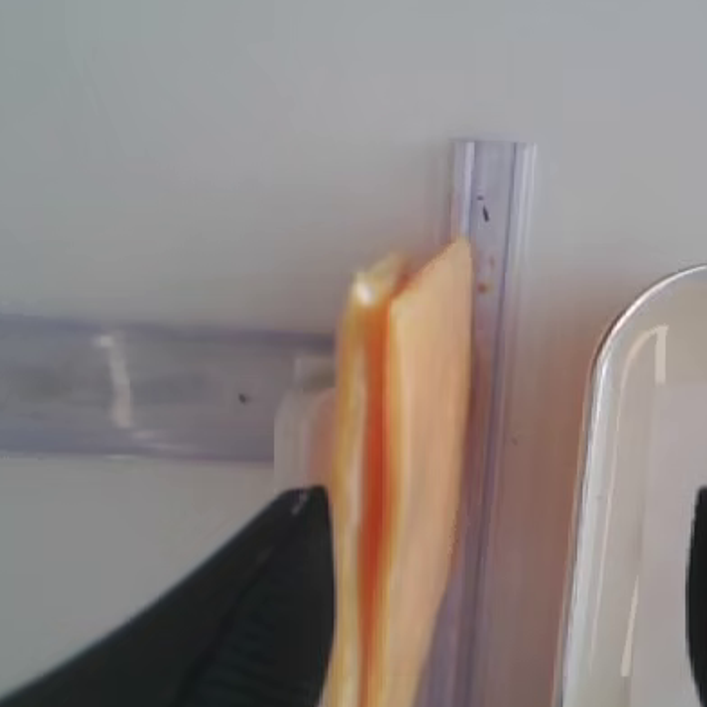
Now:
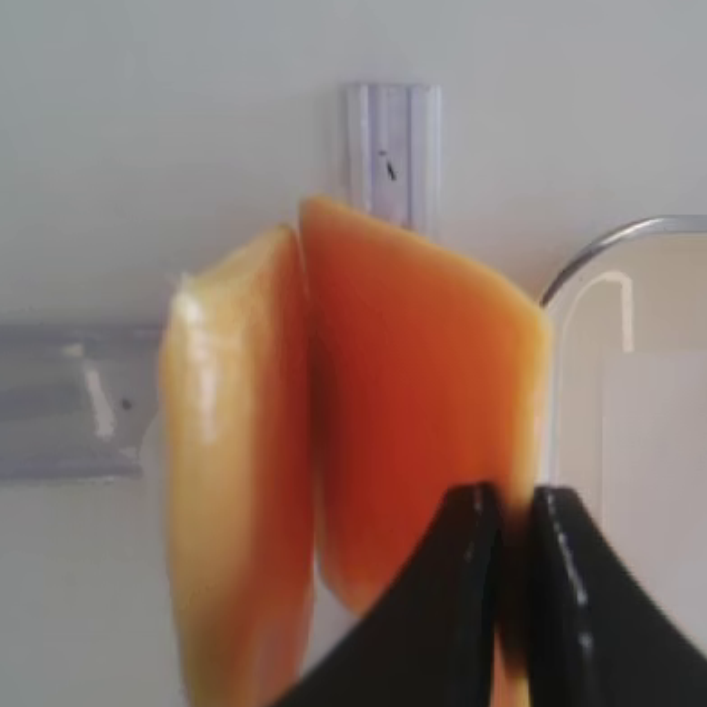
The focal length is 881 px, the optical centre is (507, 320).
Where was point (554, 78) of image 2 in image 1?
[629, 142]
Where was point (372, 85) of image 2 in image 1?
[477, 142]
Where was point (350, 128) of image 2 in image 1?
[455, 175]
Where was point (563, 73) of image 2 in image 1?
[637, 138]
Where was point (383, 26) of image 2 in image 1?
[489, 92]
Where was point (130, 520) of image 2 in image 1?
[237, 500]
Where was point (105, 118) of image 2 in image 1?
[254, 156]
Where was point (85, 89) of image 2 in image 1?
[241, 131]
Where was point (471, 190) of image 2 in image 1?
[552, 232]
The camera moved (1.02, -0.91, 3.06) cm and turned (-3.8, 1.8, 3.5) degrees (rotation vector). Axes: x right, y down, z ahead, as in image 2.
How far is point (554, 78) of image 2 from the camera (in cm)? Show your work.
Same point in image 1: (629, 142)
Lens distortion: small
Without the rotation = (629, 142) rotated by (3.8, -1.8, -3.5) degrees = (590, 75)
Parallax in x = 590 − 554 = 36 px
Pixels from centre = 590 − 507 = 83 px
Depth = (focal length × move right − pixels from centre × move ahead) ÷ parallax = (881 × 1.02 − 83 × 3.06) ÷ 36 = (898.62 − 253.98) ÷ 36 = 644.64 ÷ 36 = 17.9 cm
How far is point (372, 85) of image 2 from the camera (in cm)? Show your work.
Same point in image 1: (477, 142)
Lens distortion: small
Without the rotation = (477, 142) rotated by (3.8, -1.8, -3.5) degrees = (436, 83)
Parallax in x = 436 − 372 = 64 px
Pixels from centre = 436 − 507 = -71 px
Depth = (focal length × move right − pixels from centre × move ahead) ÷ parallax = (881 × 1.02 − (-71) × 3.06) ÷ 64 = (898.62 − (-217.26)) ÷ 64 = 1115.88 ÷ 64 = 17.4 cm
